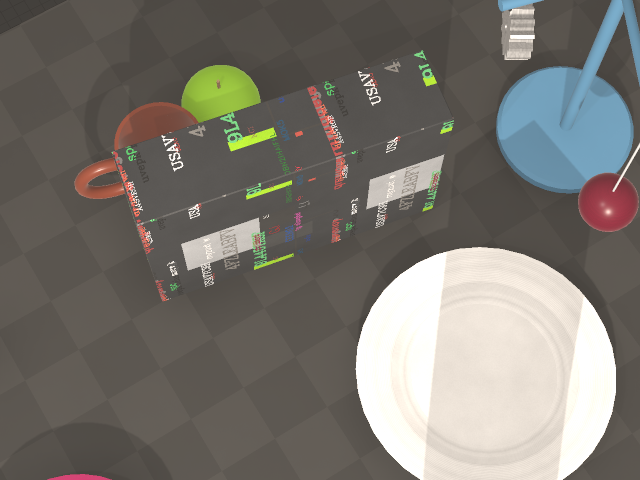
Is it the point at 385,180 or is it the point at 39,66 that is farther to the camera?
the point at 39,66

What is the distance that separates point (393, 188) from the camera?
94.1cm

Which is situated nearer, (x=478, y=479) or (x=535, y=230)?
(x=478, y=479)

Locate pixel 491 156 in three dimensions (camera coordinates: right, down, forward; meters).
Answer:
(0.138, -0.067, 1.029)

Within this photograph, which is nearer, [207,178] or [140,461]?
[207,178]

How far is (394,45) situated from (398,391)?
29.6 cm

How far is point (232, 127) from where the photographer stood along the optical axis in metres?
0.86

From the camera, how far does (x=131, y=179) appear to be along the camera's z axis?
33.25 inches

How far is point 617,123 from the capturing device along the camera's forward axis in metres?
1.02

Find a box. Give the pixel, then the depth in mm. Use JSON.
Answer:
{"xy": [287, 174], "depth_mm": 848}

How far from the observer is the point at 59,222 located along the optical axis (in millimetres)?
1004

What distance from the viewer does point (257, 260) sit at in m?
0.97

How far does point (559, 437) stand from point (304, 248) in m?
0.24

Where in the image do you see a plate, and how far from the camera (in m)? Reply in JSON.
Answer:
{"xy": [485, 369], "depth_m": 0.962}

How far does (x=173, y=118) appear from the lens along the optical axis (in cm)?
97.4

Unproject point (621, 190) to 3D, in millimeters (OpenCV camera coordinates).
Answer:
(205, -34, 873)

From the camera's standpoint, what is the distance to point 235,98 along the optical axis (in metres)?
0.98

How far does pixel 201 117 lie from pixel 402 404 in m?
0.27

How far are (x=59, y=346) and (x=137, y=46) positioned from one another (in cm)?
26.2
